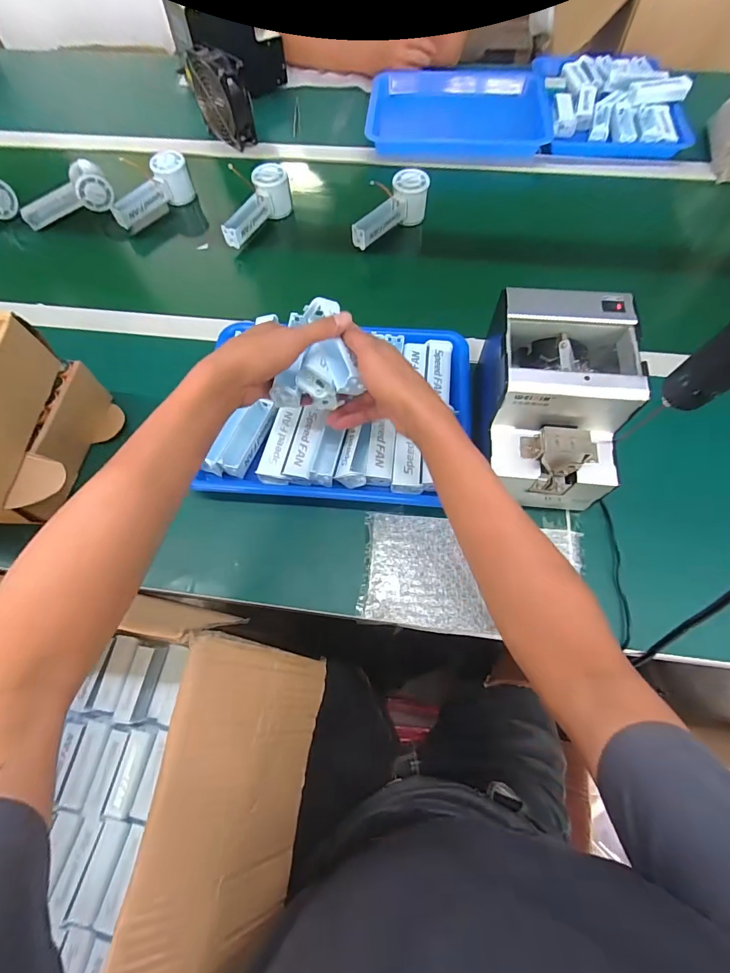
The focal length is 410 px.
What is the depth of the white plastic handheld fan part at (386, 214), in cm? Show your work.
Edges: (426, 173), (360, 251)
Real size ≈ 16.3 cm
Apparent size = √((426 - 360)² + (251 - 173)²) = 102 px
Depth = focal length · real size / apparent size = 410 · 16.3 / 102 = 65.5 cm
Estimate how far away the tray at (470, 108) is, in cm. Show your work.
Edges: (365, 115), (552, 115)
Real size ≈ 36.2 cm
Apparent size = 552 - 365 = 187 px
Depth = focal length · real size / apparent size = 410 · 36.2 / 187 = 79.4 cm
